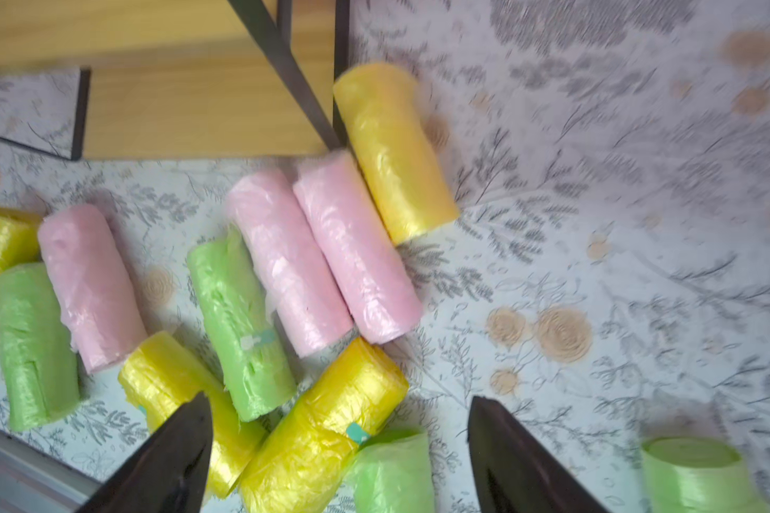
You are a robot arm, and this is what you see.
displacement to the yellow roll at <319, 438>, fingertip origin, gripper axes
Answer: In the end effector's own frame, reaching the yellow roll at <319, 438> takes a move of 13 millimetres left, 158 millimetres down and 103 millimetres forward.
